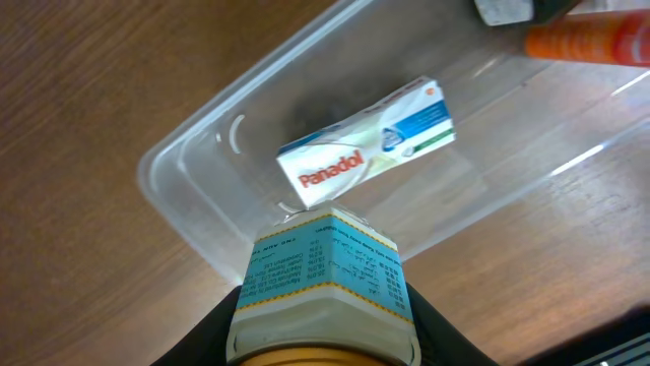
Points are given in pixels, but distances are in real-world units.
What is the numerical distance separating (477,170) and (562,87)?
0.290ft

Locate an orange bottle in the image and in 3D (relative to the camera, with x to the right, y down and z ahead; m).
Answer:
(589,41), at (0.149, -0.081, 0.185)

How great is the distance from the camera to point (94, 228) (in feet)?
0.971

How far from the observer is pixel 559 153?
0.279m

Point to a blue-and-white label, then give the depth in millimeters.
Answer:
(323, 277), 71 millimeters

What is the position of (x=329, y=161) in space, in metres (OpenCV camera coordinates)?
(0.002, -0.016, 0.235)

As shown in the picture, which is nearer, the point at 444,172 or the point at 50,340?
the point at 444,172

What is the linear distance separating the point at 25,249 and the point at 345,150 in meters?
0.311

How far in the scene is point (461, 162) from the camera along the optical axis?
279 mm

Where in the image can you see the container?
[183,177]

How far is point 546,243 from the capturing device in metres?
0.314

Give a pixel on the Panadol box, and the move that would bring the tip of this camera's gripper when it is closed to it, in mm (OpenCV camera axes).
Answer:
(366, 150), offset (29, -57, 137)

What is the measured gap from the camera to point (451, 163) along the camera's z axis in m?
0.279

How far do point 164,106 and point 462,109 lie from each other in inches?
9.26

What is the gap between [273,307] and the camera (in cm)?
7.0

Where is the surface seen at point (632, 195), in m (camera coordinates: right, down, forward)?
(0.279, 0.011, 0.297)

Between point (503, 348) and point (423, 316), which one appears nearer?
point (423, 316)

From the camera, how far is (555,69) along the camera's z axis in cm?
25.2

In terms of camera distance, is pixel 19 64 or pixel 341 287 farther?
pixel 19 64

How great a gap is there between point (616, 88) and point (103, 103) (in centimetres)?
40.5

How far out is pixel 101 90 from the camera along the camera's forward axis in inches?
9.90
